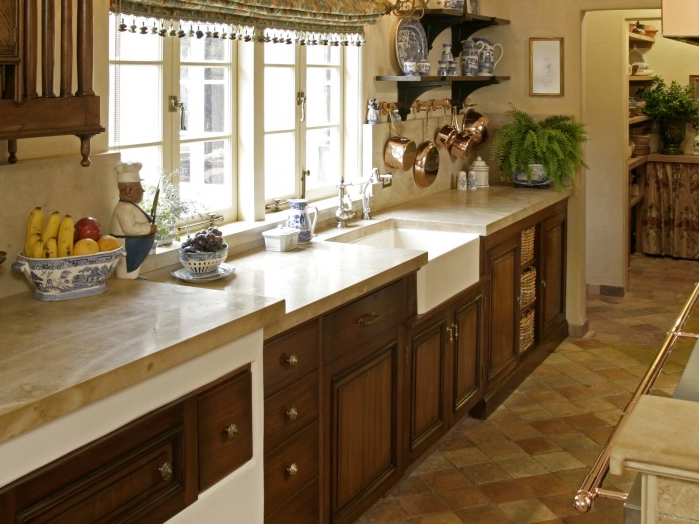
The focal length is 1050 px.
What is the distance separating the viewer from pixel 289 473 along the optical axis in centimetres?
314

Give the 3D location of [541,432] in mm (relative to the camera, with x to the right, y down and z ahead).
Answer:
(883, 784, 4798)

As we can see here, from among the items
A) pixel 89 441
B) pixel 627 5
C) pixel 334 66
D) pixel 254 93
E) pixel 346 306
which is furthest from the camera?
pixel 627 5

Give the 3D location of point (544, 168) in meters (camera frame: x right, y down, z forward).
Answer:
(1.11, -0.53, 5.98)

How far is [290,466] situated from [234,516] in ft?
1.63

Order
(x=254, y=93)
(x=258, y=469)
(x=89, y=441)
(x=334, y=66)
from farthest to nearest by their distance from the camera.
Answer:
(x=334, y=66), (x=254, y=93), (x=258, y=469), (x=89, y=441)

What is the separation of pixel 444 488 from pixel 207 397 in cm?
187

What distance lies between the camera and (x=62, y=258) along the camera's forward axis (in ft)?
9.23

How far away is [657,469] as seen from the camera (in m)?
1.64

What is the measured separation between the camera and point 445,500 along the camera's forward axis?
4017 mm

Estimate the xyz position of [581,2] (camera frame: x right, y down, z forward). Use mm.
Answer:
(1341, -1498, 6084)

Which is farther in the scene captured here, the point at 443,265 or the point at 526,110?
the point at 526,110

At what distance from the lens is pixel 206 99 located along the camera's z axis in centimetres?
391

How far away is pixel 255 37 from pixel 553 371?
2.75 metres

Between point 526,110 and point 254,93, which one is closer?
point 254,93

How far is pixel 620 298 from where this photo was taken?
25.4 ft

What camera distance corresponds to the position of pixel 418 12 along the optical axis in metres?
5.02

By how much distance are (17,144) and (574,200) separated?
4094 mm

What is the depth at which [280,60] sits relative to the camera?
14.3 ft

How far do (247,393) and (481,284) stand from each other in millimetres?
2294

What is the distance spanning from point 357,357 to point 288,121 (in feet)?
4.39

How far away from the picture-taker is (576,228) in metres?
6.39

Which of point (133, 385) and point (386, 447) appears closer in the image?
point (133, 385)
